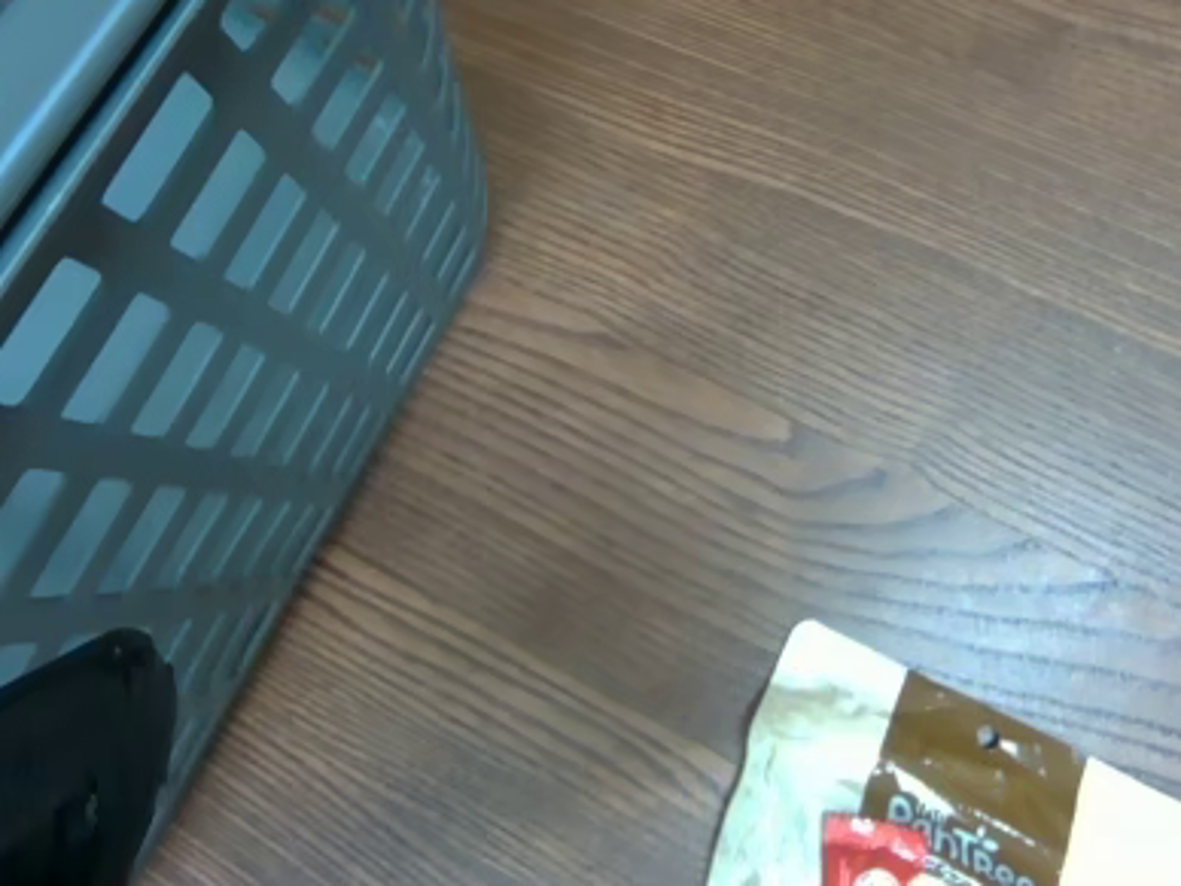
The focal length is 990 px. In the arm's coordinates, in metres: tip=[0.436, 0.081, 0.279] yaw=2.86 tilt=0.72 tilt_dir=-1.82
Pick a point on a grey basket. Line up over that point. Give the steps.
Grey basket: pixel (56, 397)
Going straight down, the gripper lands at: (697, 631)
Gap right in the picture ≈ -0.120 m
Gap up in the picture ≈ 0.044 m
Picture right, in the arm's axes = (cos(yaw), sin(yaw)) = (cos(2.86), sin(2.86)) = (-0.961, 0.278)
Picture up, in the arm's axes = (-sin(yaw), cos(yaw)) = (-0.278, -0.961)
Move = gap right * picture right + gap up * picture up = -0.120 * (-0.961, 0.278) + 0.044 * (-0.278, -0.961) = (0.103, -0.076) m
New position = tip + move = (0.436, 0.081) + (0.103, -0.076) = (0.539, 0.005) m
Length of the move = sqrt(0.103^2 + (-0.076)^2) = 0.128 m
Lined up to begin with (within 0.02 m)? 0.128 >= 0.02, so no
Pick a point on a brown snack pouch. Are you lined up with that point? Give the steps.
Brown snack pouch: pixel (881, 747)
Going straight down, the gripper lands at: (697, 631)
Gap right in the picture ≈ 0.065 m
Gap up in the picture ≈ -0.038 m
Picture right, in the arm's axes = (cos(yaw), sin(yaw)) = (cos(2.86), sin(2.86)) = (-0.961, 0.278)
Picture up, in the arm's axes = (-sin(yaw), cos(yaw)) = (-0.278, -0.961)
Move = gap right * picture right + gap up * picture up = 0.065 * (-0.961, 0.278) + (-0.038) * (-0.278, -0.961) = (-0.052, 0.055) m
New position = tip + move = (0.436, 0.081) + (-0.052, 0.055) = (0.384, 0.136) m
Length of the move = sqrt((-0.052)^2 + 0.055^2) = 0.076 m
Lined up (within 0.02 m)? 0.076 >= 0.02, so no
